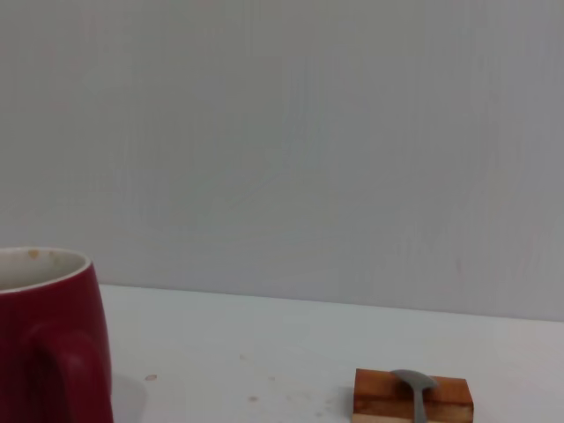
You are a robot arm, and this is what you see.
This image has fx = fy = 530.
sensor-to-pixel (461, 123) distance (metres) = 0.41
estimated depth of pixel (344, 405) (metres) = 0.30
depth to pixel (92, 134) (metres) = 0.46
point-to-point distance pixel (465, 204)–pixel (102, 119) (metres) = 0.31
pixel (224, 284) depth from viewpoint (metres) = 0.48
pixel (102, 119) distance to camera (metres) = 0.46
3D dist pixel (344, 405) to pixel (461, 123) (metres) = 0.23
